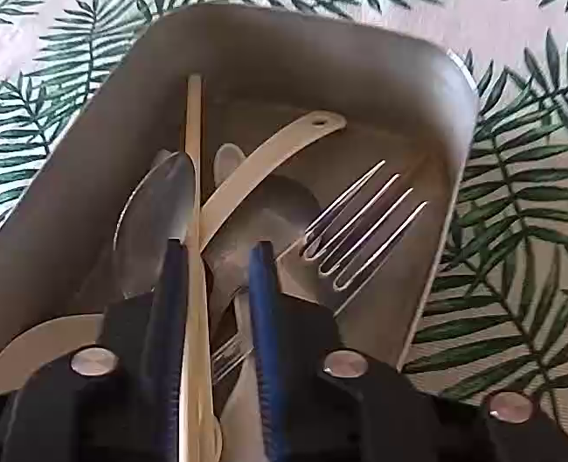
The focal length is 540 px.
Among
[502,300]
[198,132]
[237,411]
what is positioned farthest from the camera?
[198,132]

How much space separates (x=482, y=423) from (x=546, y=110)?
0.18 meters

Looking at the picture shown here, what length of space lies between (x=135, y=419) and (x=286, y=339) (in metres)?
0.03

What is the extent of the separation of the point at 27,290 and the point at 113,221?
0.05 metres

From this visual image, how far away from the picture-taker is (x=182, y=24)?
0.19 m

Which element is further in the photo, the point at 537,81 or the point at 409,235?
the point at 537,81

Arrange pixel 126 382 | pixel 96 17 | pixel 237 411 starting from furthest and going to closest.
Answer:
pixel 96 17
pixel 237 411
pixel 126 382

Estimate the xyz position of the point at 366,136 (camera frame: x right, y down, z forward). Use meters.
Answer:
(0.033, -0.037, 0.213)

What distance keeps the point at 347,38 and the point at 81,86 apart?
145mm

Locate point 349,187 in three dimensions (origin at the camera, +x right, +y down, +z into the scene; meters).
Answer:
(0.025, -0.016, 0.203)

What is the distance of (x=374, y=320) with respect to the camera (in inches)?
7.14

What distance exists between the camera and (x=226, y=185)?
0.19 meters

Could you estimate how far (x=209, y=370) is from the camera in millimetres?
157

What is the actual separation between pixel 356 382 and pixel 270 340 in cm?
1.8

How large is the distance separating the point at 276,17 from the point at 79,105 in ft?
0.38

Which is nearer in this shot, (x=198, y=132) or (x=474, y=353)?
(x=474, y=353)

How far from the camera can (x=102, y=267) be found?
0.20 metres

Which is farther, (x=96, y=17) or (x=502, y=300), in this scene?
(x=96, y=17)

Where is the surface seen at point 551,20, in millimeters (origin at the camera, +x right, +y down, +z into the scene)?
(142, -100, 238)

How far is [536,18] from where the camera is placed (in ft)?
0.79

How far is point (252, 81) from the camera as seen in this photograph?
8.54 inches

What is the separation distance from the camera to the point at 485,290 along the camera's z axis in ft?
0.60

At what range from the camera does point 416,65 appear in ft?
0.57
